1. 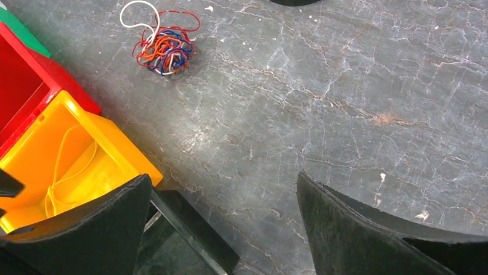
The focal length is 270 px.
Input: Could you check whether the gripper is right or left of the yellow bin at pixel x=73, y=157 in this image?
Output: right
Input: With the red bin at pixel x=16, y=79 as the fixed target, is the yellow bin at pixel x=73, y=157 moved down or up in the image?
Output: up
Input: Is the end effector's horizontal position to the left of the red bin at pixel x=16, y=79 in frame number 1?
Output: no
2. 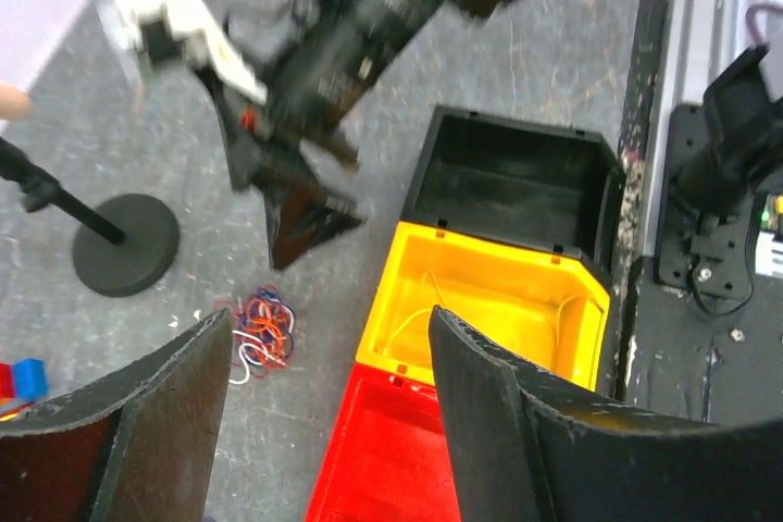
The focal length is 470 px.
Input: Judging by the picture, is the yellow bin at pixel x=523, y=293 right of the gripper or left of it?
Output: right
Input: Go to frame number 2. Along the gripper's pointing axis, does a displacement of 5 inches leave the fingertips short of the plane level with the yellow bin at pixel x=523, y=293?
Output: yes
